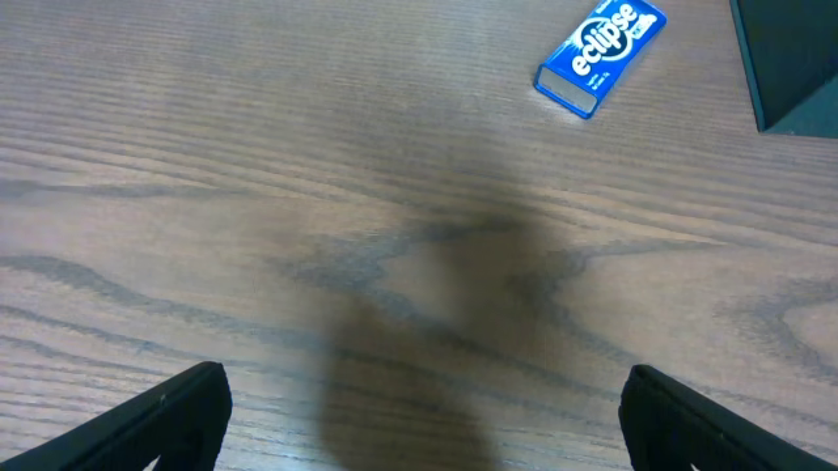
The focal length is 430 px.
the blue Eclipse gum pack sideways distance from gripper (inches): right 3.3
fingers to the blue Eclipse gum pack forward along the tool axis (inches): 6.7
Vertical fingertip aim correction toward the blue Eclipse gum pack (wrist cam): up
